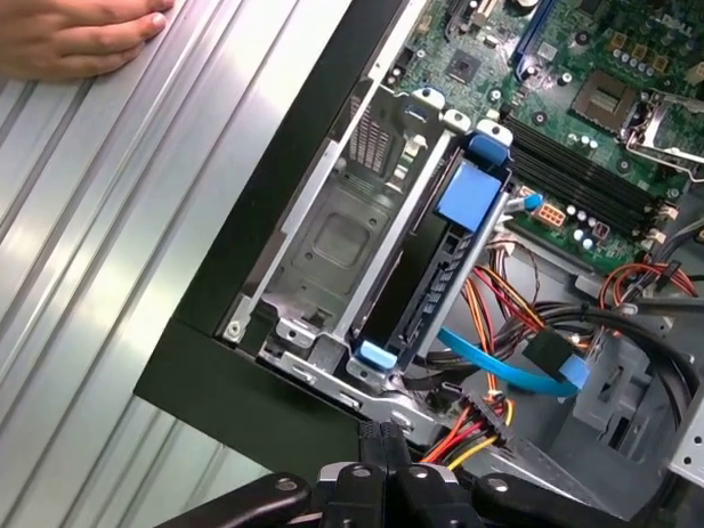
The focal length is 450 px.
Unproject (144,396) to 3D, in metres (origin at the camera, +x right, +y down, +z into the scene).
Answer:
(-0.085, 0.054, 0.183)

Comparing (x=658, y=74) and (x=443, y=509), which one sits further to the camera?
(x=658, y=74)

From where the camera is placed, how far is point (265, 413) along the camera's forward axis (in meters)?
0.184

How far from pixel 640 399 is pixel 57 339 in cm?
46.4

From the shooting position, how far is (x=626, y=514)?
244mm

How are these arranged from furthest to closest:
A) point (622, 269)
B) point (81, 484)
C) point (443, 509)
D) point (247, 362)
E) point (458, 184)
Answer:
point (81, 484), point (622, 269), point (458, 184), point (247, 362), point (443, 509)

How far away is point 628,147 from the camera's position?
348mm

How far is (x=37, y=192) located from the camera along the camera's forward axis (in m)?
0.364

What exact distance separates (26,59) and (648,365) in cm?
53.3

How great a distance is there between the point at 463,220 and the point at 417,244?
0.024m

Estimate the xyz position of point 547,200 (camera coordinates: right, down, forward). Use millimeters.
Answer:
(152, -50, 349)

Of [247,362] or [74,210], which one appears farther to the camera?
[74,210]

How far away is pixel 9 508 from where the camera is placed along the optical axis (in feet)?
1.151

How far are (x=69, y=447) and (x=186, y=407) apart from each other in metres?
0.249

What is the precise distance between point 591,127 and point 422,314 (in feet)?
0.823

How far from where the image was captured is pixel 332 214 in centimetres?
36.1

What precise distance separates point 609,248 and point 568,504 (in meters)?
0.300

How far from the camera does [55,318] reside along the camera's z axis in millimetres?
360

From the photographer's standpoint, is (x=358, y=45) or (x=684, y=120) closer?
(x=358, y=45)

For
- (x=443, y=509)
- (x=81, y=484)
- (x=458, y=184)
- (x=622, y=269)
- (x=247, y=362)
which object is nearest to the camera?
(x=443, y=509)

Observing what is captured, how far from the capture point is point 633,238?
345 mm

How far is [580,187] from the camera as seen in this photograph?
344 mm

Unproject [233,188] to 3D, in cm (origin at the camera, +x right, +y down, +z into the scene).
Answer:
(-9.6, -6.1, 36.7)
